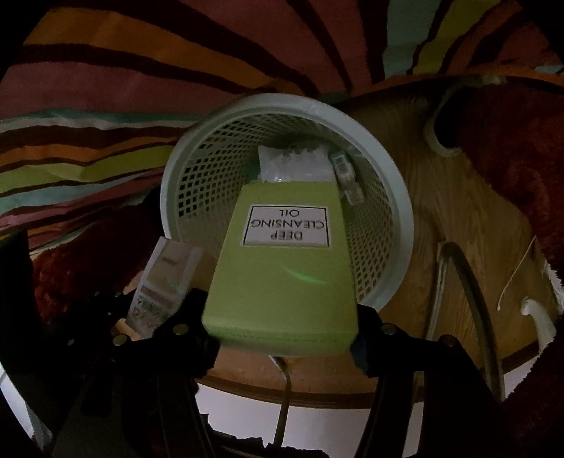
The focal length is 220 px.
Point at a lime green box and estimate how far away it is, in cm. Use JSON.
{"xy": [282, 288], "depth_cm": 8.4}
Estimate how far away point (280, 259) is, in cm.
9.3
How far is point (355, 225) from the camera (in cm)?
28.6
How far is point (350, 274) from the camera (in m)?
0.088
